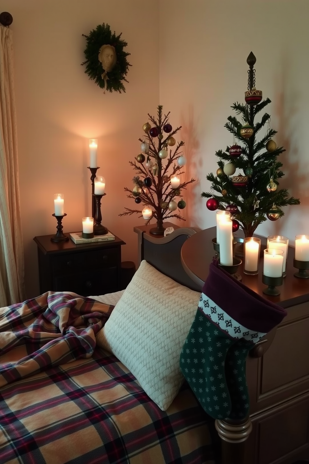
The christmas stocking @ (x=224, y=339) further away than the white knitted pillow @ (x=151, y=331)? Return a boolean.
False
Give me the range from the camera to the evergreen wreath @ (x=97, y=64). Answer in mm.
That's 3065 mm.
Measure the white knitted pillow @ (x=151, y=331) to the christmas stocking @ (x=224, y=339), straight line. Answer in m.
Roughly 0.32 m.
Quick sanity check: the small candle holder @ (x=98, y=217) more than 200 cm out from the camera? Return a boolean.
True
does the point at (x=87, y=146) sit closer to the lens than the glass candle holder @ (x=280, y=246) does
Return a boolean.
False
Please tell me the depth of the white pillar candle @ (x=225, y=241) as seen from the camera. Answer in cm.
Around 178 cm.
